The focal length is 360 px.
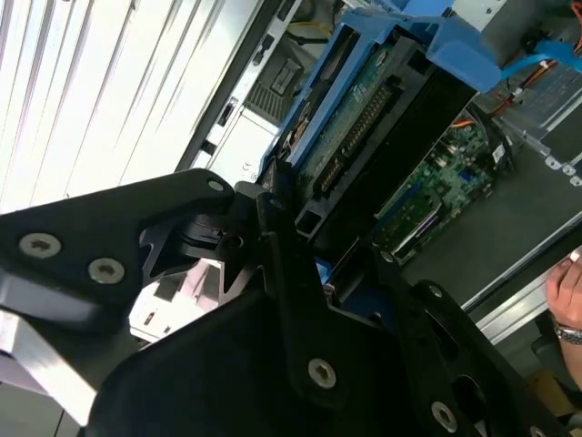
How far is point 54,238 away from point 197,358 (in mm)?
35

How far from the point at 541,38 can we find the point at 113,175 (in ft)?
1.793

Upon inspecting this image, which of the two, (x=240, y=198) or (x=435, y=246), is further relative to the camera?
(x=435, y=246)

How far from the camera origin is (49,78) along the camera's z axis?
17.47 inches

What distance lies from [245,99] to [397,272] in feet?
0.716

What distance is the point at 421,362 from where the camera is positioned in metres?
0.077

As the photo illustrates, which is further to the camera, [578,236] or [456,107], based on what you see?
[578,236]

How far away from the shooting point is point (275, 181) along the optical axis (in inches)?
5.63

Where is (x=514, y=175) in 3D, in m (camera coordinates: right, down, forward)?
(0.284, -0.052, 0.451)

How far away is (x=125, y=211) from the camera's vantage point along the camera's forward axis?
0.082 meters

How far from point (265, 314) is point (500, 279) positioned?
0.376m

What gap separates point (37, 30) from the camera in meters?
0.415

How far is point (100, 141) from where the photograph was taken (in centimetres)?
48.6

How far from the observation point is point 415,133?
0.109 m

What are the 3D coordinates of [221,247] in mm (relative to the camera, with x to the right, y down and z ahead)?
(-21, 9, 110)

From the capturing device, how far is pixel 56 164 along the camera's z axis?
50.5 centimetres

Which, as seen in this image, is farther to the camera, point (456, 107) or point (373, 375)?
point (456, 107)

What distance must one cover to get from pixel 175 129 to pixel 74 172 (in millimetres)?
310

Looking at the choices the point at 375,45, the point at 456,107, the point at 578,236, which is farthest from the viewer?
the point at 578,236

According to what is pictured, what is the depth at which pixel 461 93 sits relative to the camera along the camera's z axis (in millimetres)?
102

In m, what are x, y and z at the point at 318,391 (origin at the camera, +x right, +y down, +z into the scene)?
(0.005, 0.029, 0.060)

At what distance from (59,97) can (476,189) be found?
55.9cm

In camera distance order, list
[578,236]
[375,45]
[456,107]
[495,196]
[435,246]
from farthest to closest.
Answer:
[435,246] → [495,196] → [578,236] → [375,45] → [456,107]
